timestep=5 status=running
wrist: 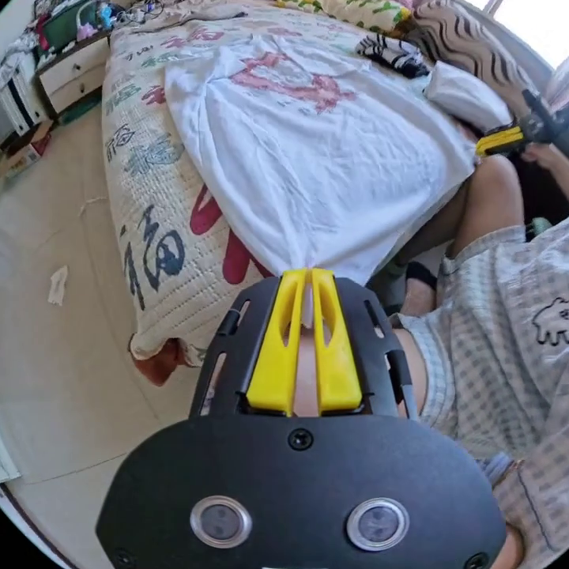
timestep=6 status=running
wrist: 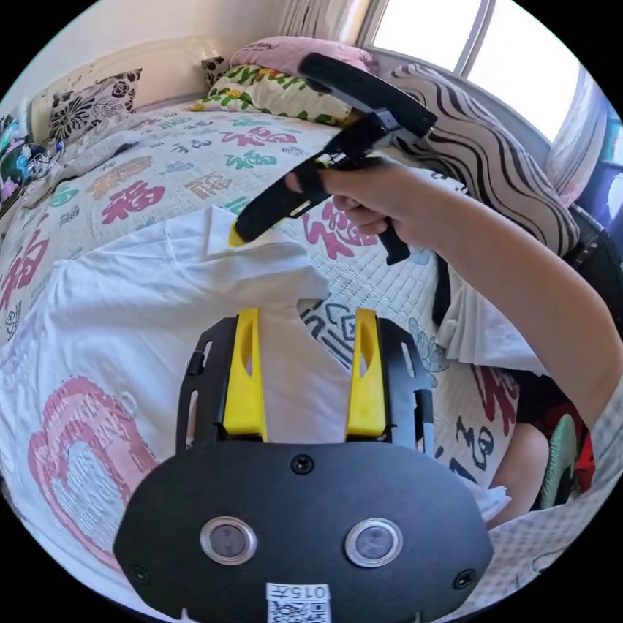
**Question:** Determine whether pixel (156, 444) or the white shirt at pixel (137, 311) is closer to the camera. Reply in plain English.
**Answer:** Pixel (156, 444) is the nearer one.

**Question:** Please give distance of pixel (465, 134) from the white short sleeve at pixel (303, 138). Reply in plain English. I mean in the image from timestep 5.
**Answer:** Straight line: 52.7 centimeters.

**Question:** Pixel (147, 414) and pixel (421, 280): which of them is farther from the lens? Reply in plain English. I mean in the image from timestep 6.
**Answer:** Probably pixel (421, 280).

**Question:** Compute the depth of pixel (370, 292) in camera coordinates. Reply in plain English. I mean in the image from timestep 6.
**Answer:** Somewhere near 23.5 centimeters.

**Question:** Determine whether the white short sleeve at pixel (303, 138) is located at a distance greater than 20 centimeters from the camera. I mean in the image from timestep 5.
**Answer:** yes

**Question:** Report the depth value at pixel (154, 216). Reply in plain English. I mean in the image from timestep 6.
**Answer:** The depth is 22.6 centimeters.

